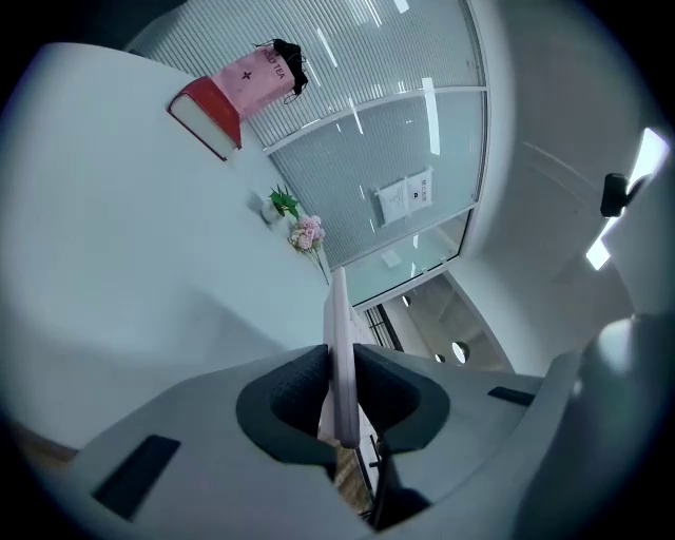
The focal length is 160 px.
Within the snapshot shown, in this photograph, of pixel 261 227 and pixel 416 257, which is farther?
pixel 416 257

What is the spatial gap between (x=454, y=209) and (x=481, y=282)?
1.530m

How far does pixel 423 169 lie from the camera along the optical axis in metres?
1.007

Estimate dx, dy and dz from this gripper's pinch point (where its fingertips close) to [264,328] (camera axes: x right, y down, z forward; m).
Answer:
(-0.116, 0.035, 0.108)

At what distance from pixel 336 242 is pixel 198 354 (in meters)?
1.274

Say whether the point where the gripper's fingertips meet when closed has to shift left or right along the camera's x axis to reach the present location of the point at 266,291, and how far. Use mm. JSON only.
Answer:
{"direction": "left", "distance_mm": 132}

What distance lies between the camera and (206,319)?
13.7 cm

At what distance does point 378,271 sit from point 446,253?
1167 mm

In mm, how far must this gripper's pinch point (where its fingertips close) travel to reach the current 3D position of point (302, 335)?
228

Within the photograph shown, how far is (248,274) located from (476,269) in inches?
122.70

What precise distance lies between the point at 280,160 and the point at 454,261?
2623 mm

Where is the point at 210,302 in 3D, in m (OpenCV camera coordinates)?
(-0.143, 0.038, 0.152)

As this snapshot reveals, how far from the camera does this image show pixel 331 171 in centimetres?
89.8

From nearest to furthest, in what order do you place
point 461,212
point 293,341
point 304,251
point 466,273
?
point 293,341, point 304,251, point 461,212, point 466,273

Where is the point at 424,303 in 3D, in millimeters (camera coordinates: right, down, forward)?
(2395, 930, 3984)

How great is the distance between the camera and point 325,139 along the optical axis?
74.9 centimetres

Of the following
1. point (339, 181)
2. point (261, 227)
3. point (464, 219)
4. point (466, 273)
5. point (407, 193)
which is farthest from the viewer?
point (466, 273)

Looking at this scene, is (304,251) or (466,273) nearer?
(304,251)

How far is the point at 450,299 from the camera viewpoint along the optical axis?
351.2 centimetres

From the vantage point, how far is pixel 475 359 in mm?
2829

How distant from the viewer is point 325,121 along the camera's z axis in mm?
660

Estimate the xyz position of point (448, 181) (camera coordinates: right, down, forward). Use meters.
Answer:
(0.983, -0.768, 1.128)

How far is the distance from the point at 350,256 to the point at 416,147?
1054 millimetres

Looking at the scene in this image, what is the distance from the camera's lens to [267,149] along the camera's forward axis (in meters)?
0.688

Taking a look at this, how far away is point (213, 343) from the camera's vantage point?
0.132m

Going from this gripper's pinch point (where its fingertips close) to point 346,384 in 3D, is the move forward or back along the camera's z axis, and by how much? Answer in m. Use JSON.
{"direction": "back", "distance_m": 0.033}

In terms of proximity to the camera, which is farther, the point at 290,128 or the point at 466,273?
the point at 466,273
